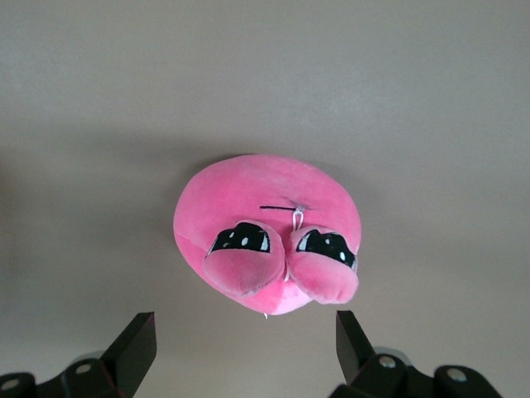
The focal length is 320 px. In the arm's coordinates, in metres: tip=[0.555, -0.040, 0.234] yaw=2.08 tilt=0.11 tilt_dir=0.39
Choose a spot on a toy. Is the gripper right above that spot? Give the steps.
Toy: pixel (267, 227)
Going straight down, the gripper lands at: (250, 277)
Gap right in the picture ≈ 0.012 m
Gap up in the picture ≈ 0.021 m
Picture right, in the arm's axes = (cos(yaw), sin(yaw)) = (cos(2.08), sin(2.08)) = (-0.487, 0.873)
Picture up, in the arm's axes = (-sin(yaw), cos(yaw)) = (-0.873, -0.487)
Move = gap right * picture right + gap up * picture up = 0.012 * (-0.487, 0.873) + 0.021 * (-0.873, -0.487) = (-0.024, 0.000) m
Goal = tip + move = (0.555, -0.040) + (-0.024, 0.000) = (0.531, -0.040) m
Length of the move = sqrt((-0.024)^2 + 0.000^2) = 0.024 m
Lined up (within 0.02 m)? 0.024 >= 0.02, so no
